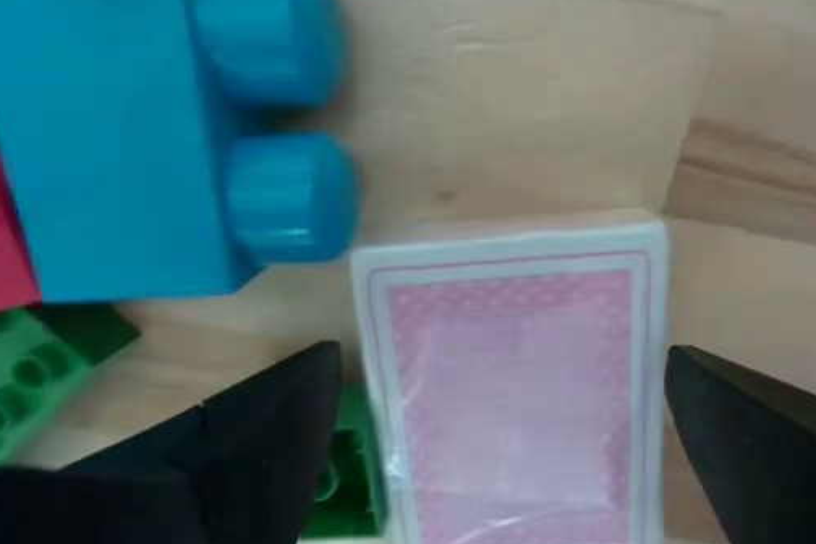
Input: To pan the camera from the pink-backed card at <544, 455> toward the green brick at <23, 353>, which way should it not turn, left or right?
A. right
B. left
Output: A
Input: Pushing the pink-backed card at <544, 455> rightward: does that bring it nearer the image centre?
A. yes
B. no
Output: B
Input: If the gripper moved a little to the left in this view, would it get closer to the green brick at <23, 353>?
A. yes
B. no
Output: A
